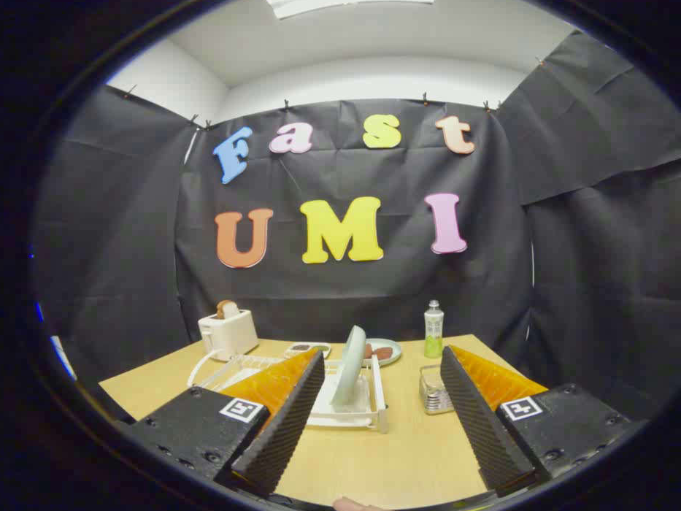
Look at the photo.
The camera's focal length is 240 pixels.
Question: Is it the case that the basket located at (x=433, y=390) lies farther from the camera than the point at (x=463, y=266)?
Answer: Nope

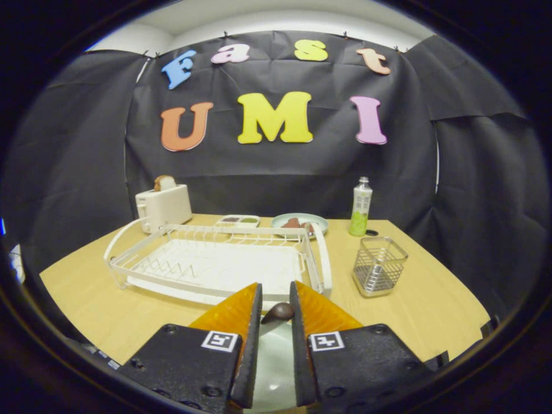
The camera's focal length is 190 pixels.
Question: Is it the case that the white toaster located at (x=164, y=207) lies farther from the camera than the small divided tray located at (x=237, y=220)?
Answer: Nope

